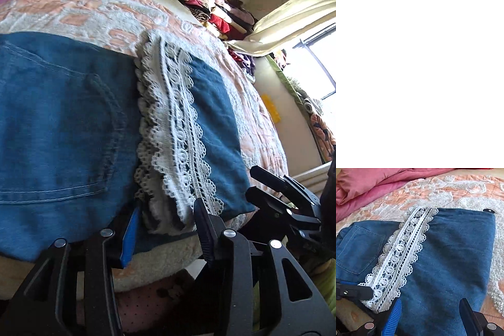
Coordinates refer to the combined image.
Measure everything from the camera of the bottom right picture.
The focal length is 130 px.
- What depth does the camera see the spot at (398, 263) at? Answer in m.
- 0.190m.
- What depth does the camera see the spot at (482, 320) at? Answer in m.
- 0.074m.
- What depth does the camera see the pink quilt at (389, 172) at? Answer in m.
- 0.577m.
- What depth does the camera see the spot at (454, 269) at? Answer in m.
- 0.164m.
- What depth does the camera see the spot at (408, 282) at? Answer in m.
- 0.170m.
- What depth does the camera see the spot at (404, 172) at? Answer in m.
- 0.680m.
